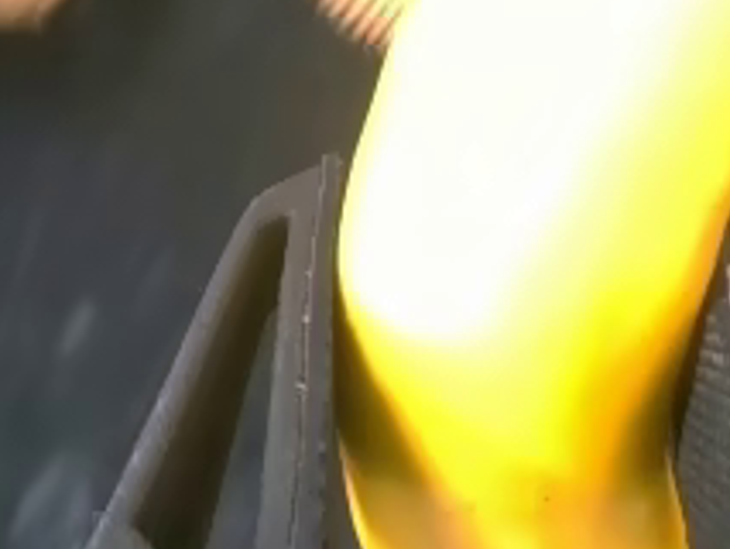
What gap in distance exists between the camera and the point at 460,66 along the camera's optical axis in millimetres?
97

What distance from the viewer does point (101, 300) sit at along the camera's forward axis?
0.32m

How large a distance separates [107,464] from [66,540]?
1.01 inches

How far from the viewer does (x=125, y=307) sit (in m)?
0.32

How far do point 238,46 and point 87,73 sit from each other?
47mm

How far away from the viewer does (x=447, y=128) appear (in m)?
0.10

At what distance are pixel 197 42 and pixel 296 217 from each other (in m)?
0.21

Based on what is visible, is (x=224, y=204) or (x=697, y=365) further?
(x=224, y=204)

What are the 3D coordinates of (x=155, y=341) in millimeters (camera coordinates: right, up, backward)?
(-58, -19, -317)

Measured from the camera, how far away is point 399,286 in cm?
10.3

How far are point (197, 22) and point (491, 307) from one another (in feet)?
0.77

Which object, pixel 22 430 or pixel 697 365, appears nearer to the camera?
pixel 697 365

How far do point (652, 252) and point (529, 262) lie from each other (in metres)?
0.01

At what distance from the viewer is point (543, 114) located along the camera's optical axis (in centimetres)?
9.3

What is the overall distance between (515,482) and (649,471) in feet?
0.05

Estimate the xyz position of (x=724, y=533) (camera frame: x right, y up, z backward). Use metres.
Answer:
(0.031, -0.023, -0.096)

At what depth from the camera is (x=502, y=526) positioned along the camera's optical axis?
11.2 cm

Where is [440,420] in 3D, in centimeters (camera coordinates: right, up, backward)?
(0.7, -1.4, -10.6)

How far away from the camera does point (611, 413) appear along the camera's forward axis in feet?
0.34

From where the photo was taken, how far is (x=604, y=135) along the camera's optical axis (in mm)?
92
